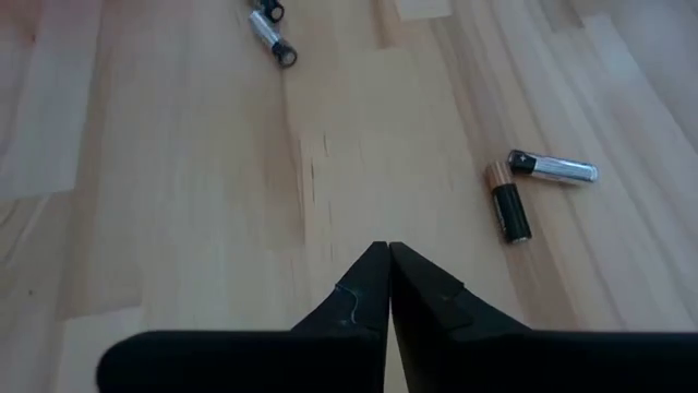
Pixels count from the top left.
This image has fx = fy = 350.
Along the camera's viewing axis, the silver-and-black battery located at x=279, y=47 is 25.0 cm out.
The copper-banded battery located at x=497, y=173 is approximately 1.5 cm in width.
The copper-banded battery located at x=497, y=173 lies at roughly 20.8 cm from the camera.
The camera depth at the black-and-silver battery located at x=551, y=168 is 20.7 cm.
The physical length of the copper-banded battery located at x=497, y=173 comes to roughly 4.8 cm.
